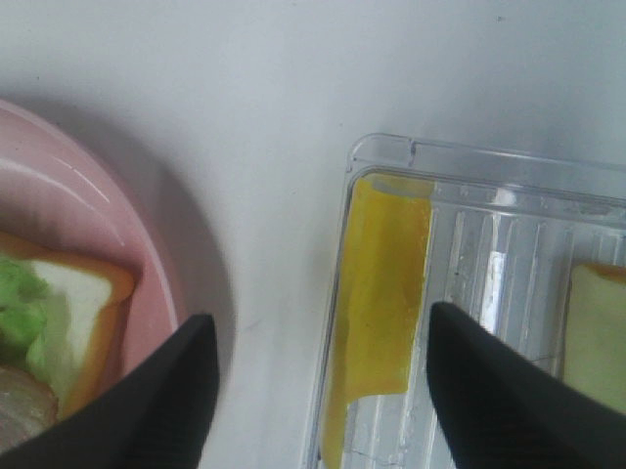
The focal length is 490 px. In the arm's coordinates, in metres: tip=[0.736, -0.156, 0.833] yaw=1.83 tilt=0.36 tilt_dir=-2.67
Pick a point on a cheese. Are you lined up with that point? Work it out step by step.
Cheese: at (377, 283)
Spot straight below the gripper: (324, 288)
Error right in the picture ≈ 0.021 m
Error up in the picture ≈ 0.005 m
Picture right, in the arm's axes = (cos(yaw), sin(yaw)) = (cos(1.83), sin(1.83)) = (-0.256, 0.967)
Picture up, in the arm's axes = (-sin(yaw), cos(yaw)) = (-0.967, -0.256)
Move = error right * picture right + error up * picture up = 0.021 * (-0.256, 0.967) + 0.005 * (-0.967, -0.256) = (-0.010, 0.019) m
New position = tip + move = (0.736, -0.156) + (-0.010, 0.019) = (0.726, -0.137) m
Distance to move = sqrt((-0.010)^2 + 0.019^2) = 0.021 m
Lined up (within 0.02 m)? 0.021 >= 0.02, so no
